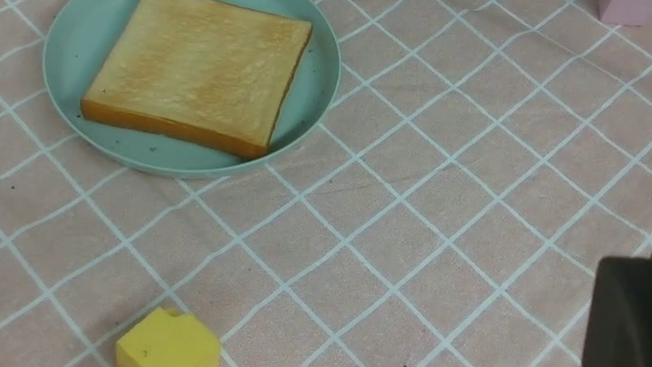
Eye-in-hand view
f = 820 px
Is a small rightward camera yaw a good way to centre the toast at column 195, row 77? Answer: No
Which way should the toast at column 195, row 77 slide to reach the nearer side edge of the photo, left or right? Answer: Left
